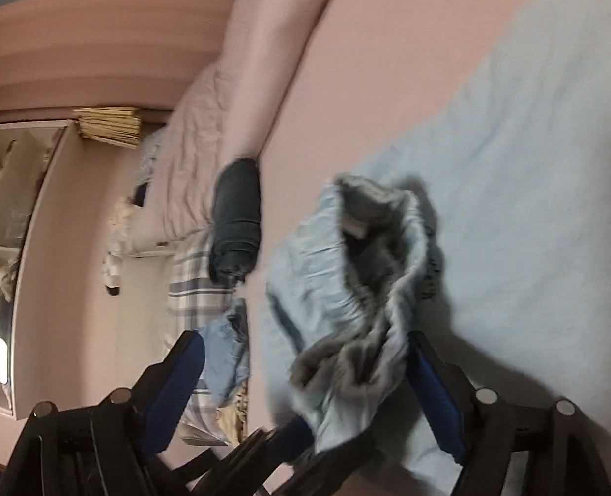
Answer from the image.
**The dark folded garment located at [235, 224] from the plaid pillow located at [191, 288], distance?**
About 339 millimeters apart.

**Tell me the distance between the spot at pixel [106, 99] and the spot at pixel [143, 170].**
They're about 455 millimeters apart.

**Which sits closer to the camera, the dark folded garment located at [235, 224] or the spot at pixel [151, 63], in this frame?**
the dark folded garment located at [235, 224]

**Taking depth into account, what's the distance between the spot at pixel [225, 418] and the spot at pixel [144, 134]?**
That's roughly 1438 millimeters.

**What's the camera depth reading for the plaid pillow located at [191, 288]?**
It's 750 millimeters away.

**Would you say the spot at pixel [144, 134] or the spot at pixel [196, 266] is farther from the camera?**
Looks like the spot at pixel [144, 134].

